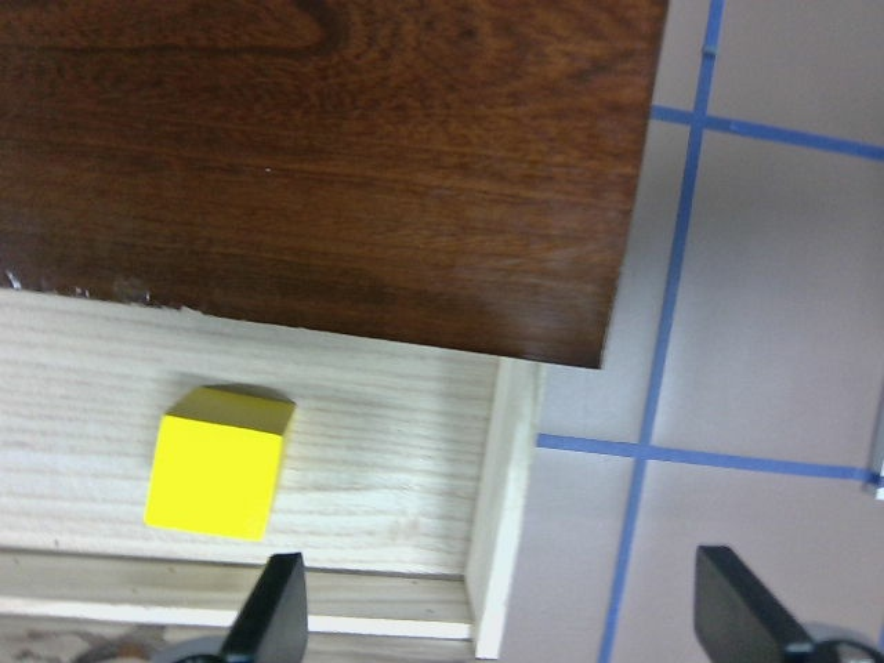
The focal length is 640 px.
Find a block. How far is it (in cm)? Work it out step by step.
Location: (223, 435)
Edge pixels: (204, 532), (232, 391)
Span in pixels = √((232 − 204)² + (532 − 391)²) = 144 px
True span ≈ 6.4 cm
Distance from the camera = focal length × true span / span in pixels = 640 × 6.4 / 144 = 28.4 cm
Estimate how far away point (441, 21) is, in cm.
21.5
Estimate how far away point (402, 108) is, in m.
0.217
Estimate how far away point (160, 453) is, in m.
0.270
